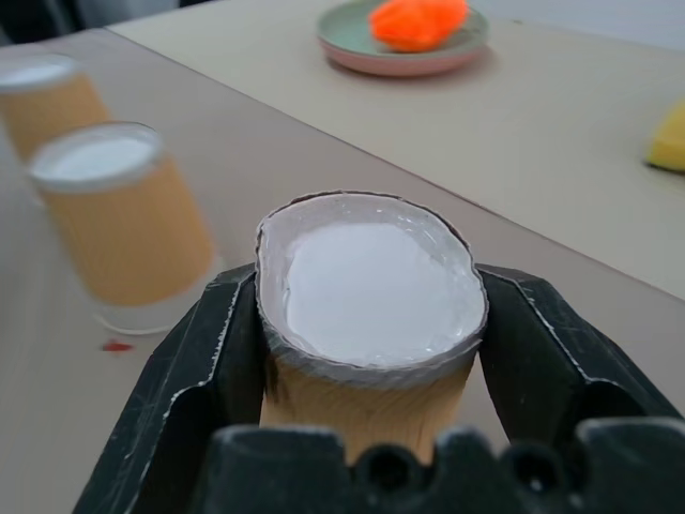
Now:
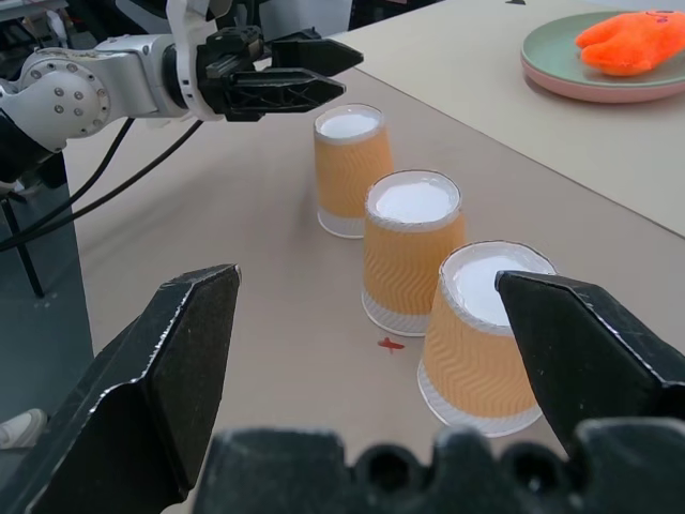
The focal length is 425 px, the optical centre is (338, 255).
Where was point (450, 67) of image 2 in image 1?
[254, 50]
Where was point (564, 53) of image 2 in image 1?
[361, 32]
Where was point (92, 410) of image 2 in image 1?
on the gripper
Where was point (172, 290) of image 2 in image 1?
on the gripper
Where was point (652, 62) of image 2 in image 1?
[432, 38]
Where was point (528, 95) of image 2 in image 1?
[326, 72]
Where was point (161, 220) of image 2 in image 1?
out of view
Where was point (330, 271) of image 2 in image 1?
[60, 269]
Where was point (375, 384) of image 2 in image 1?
[82, 404]
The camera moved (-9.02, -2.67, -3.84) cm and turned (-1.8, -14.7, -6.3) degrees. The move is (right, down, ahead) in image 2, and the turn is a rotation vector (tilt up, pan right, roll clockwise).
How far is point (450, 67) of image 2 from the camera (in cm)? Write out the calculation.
In image 1: (254, 50)
Lens distortion: small
With the camera's turn undone = (254, 50) rotated by (1.8, 14.7, 6.3) degrees = (387, 34)
Disparity in x = 387 - 450 = -63 px
Pixels from centre = 387 - 338 = 49 px
Depth = (focal length * move right - pixels from centre * move ahead) / disparity = (425 * (-9.02) - 49 * (-3.84)) / (-63) = (-3833.5 - (-188.16)) / (-63) = -3645.34 / (-63) = 57.9 cm
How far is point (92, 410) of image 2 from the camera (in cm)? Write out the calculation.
In image 1: it moves with the camera, so can't triangulate
Estimated depth ~ 5.4 cm
